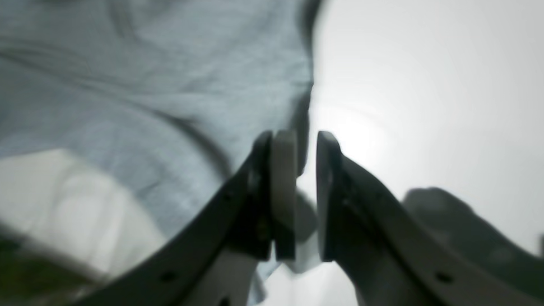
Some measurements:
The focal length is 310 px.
distance camera to the point at x=362, y=96: 234 millimeters
line length the point at x=517, y=219 to the point at x=510, y=171: 31 millimeters
Euclidean distance the point at x=516, y=90 to the point at x=326, y=82: 131 millimeters
distance from the point at x=362, y=96 to the point at x=398, y=142: 45 millimeters
camera-to-point at x=517, y=219 distance: 178 millimeters
far object the point at x=326, y=82 vs the point at x=516, y=90: the point at x=326, y=82
distance camera to the point at x=446, y=17: 214 millimeters
